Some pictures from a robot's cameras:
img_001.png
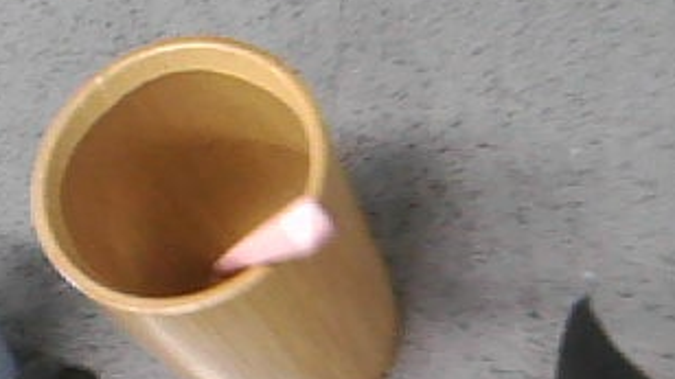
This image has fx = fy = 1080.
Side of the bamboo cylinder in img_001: left.
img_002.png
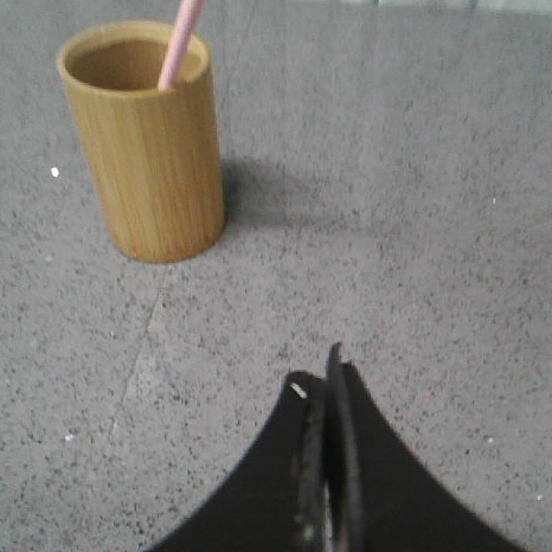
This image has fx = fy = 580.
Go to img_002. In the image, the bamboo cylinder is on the left.
